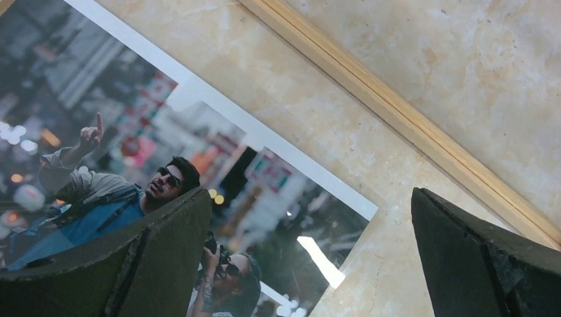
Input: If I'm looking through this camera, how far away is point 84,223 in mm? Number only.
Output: 330
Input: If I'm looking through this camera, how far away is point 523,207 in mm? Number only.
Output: 360
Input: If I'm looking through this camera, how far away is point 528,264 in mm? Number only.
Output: 67
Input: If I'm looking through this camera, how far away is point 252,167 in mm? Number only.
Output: 344
